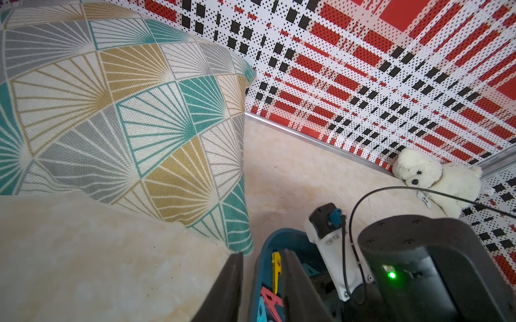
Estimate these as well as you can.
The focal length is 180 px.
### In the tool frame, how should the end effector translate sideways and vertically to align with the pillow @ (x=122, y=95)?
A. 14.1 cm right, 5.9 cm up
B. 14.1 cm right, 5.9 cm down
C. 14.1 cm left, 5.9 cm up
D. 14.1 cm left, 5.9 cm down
C. 14.1 cm left, 5.9 cm up

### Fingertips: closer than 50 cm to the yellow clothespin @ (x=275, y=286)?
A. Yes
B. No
A. Yes

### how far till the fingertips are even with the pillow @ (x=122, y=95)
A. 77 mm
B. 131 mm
B. 131 mm

